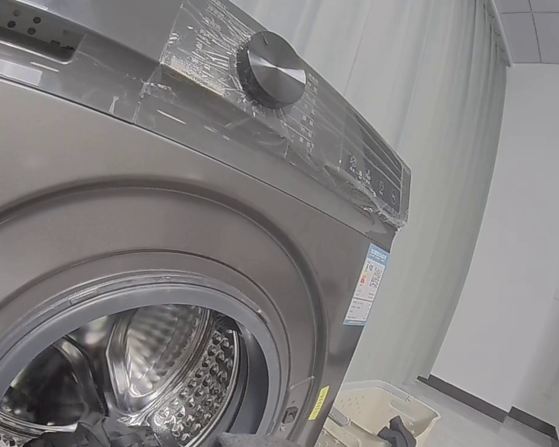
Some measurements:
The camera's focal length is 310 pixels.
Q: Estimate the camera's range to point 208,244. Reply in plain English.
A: 0.242 metres from the camera.
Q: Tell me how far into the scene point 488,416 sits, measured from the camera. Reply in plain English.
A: Its depth is about 1.790 metres.
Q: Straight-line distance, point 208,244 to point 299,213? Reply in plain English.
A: Somewhere around 0.092 metres.
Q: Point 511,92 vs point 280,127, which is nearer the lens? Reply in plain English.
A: Point 280,127 is the nearer one.
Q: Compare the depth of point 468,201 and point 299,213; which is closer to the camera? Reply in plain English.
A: I'd say point 299,213.
